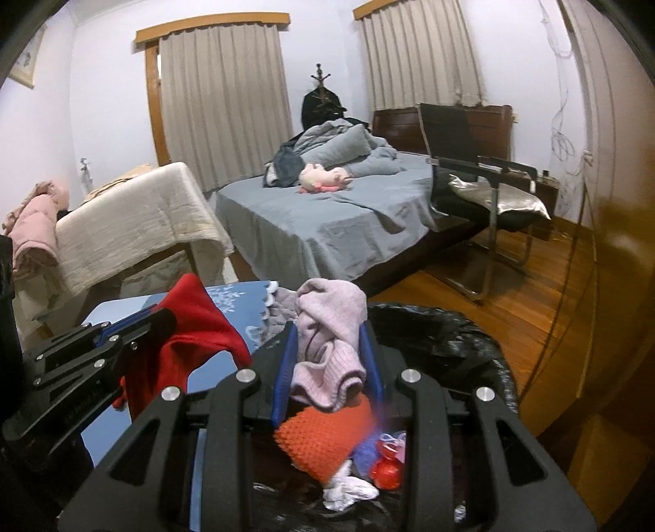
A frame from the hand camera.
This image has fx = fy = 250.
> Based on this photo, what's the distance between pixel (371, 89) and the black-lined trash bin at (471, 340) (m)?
around 3.241 m
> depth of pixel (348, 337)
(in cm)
around 10.8 cm
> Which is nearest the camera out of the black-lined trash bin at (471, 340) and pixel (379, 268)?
the black-lined trash bin at (471, 340)
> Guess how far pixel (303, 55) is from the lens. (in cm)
around 231.0 cm
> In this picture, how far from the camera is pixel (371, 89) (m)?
around 2.515 m
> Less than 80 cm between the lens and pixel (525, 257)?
no
